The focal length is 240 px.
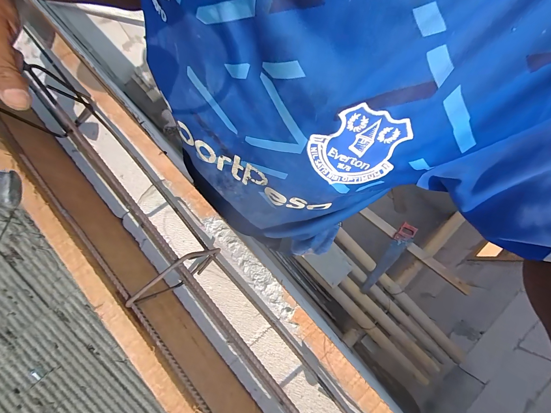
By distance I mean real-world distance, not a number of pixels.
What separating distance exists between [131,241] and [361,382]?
320mm

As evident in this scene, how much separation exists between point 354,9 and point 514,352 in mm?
1863

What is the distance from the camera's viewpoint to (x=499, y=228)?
254 mm

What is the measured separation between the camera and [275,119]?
0.189 meters

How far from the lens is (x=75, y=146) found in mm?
375

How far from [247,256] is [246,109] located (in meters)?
0.128

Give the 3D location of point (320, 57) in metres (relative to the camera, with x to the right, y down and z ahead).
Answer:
(0.027, -0.090, 0.143)

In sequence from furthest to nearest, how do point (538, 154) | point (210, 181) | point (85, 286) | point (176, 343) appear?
point (210, 181)
point (176, 343)
point (85, 286)
point (538, 154)

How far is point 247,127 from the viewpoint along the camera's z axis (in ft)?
0.706

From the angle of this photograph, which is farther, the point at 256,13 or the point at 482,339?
the point at 482,339

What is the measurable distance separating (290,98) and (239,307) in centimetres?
27.3

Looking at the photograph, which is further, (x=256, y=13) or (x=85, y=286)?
(x=85, y=286)

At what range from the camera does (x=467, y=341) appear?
1.501m

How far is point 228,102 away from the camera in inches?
8.02

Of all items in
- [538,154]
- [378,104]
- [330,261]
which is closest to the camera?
[378,104]

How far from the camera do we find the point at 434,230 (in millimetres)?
1514

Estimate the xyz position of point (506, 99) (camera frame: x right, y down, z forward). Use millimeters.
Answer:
(139, -65, 143)

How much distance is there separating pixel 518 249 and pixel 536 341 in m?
1.557

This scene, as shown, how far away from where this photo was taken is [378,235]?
1.443m

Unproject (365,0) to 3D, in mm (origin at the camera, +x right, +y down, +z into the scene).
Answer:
(46, -105, 121)

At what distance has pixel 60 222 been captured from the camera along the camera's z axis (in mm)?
236

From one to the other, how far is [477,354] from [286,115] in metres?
1.941

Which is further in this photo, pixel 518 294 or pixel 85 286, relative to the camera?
pixel 518 294
